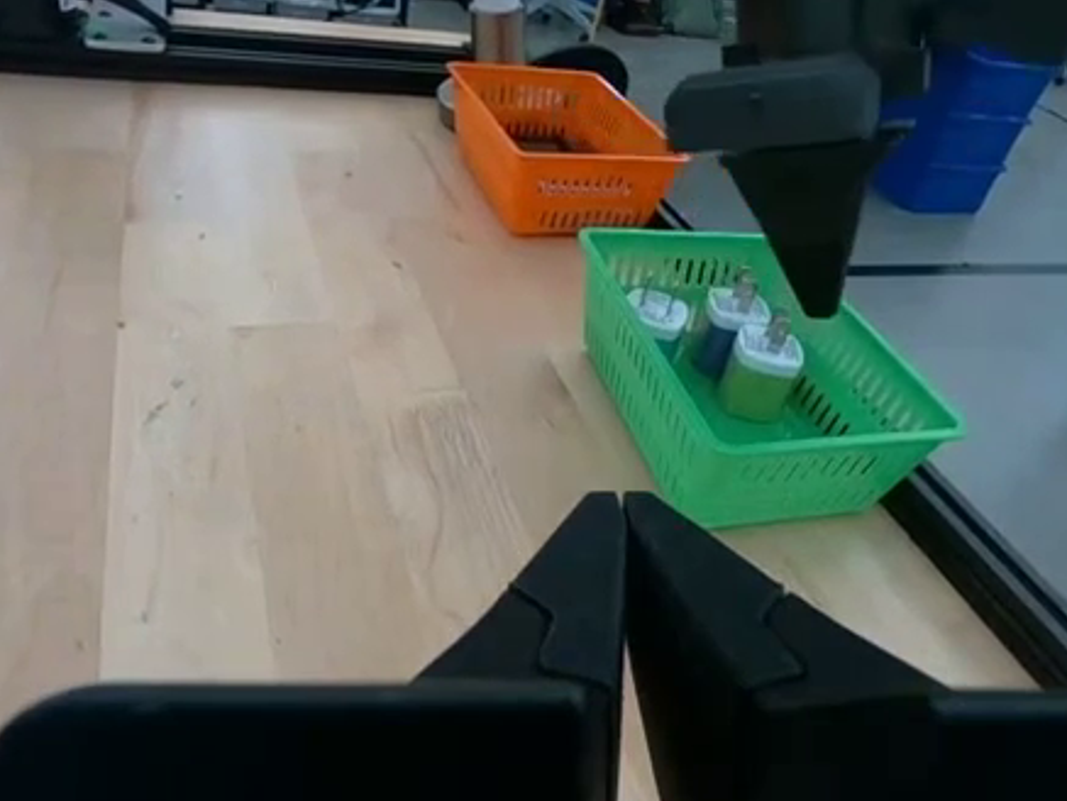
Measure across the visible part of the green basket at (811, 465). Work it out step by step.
True span ≈ 17.0 cm
Opposite edges: (592, 230), (862, 509)
Apparent span = √((862 − 592)² + (509 − 230)²) = 388 px
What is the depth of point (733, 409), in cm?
36.7
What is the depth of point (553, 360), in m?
0.382
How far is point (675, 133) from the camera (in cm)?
23.0
